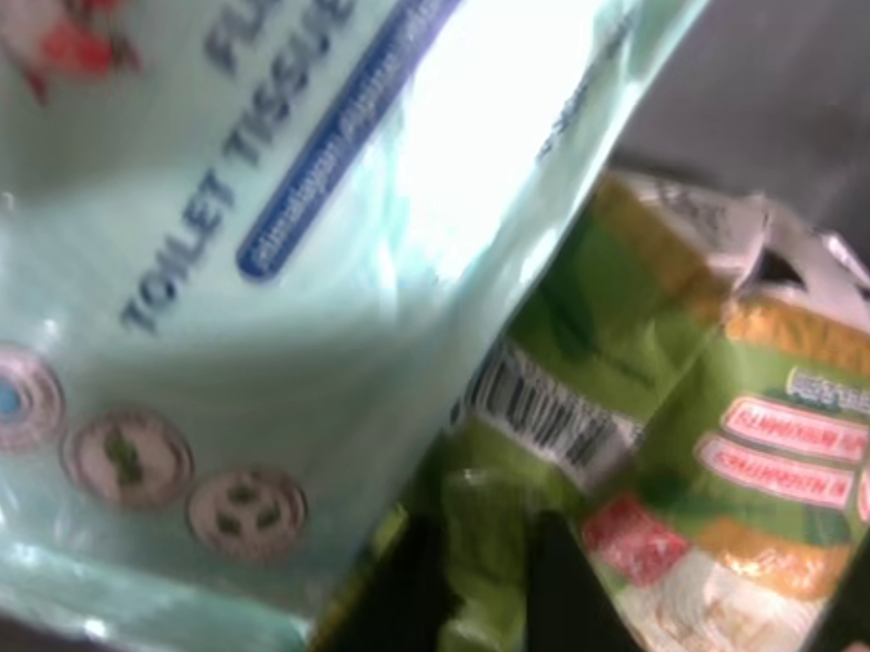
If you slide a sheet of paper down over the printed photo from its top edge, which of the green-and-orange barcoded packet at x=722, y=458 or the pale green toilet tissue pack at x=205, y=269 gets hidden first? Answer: The pale green toilet tissue pack
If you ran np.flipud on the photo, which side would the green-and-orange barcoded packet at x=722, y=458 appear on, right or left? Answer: Right
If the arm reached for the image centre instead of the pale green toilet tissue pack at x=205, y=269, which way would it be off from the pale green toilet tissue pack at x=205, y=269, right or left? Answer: Right
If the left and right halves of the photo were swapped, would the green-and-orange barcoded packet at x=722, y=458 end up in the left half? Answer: Yes
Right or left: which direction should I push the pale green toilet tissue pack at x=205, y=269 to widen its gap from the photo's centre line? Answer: Left
